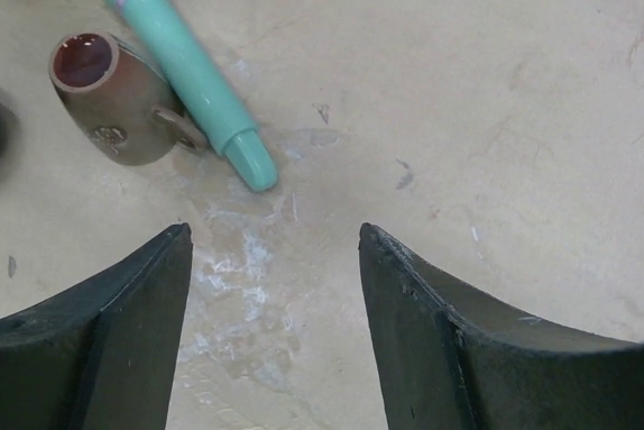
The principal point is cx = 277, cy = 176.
- With axes x right, y down, z forward, give the vector in cm that goes from the camera to the mug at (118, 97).
= -9.0, -4.5, 27.7
